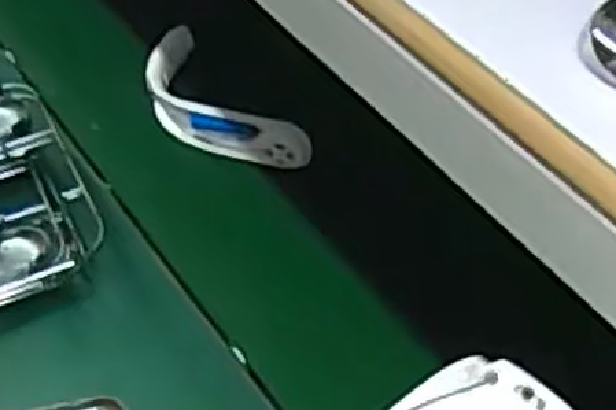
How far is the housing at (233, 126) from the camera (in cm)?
98.6
